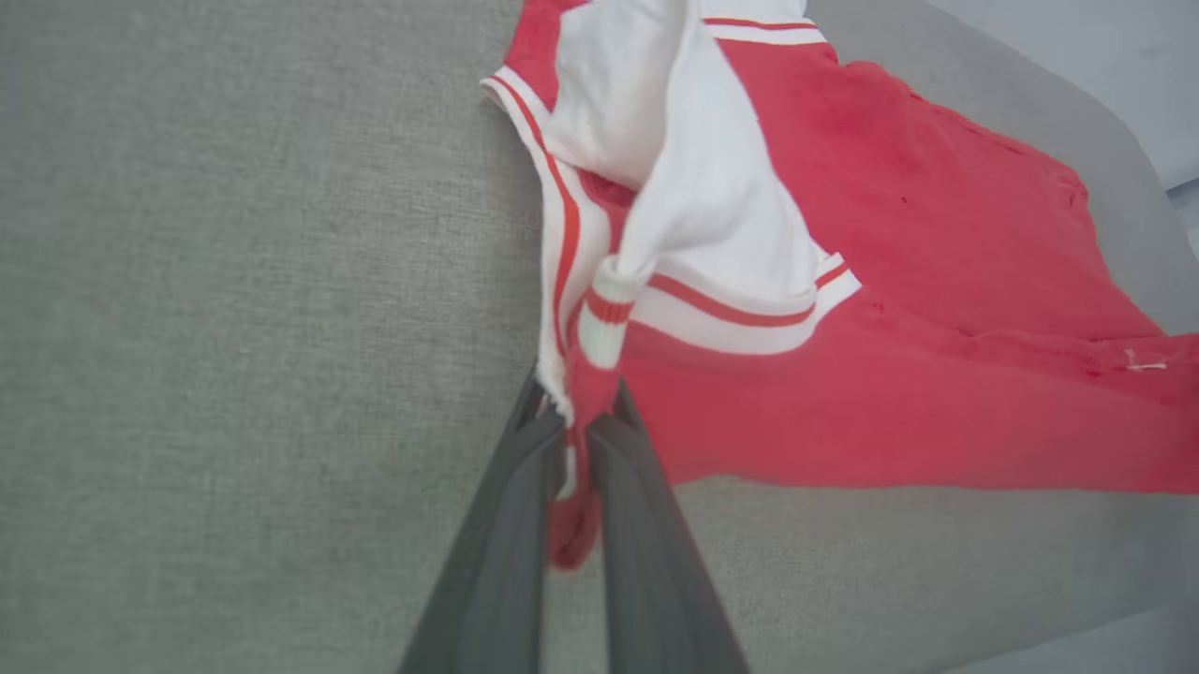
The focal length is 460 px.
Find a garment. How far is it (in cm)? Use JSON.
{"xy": [934, 380], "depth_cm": 22.0}
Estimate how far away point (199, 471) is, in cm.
13.2
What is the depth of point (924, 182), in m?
0.268
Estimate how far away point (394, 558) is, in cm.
14.3
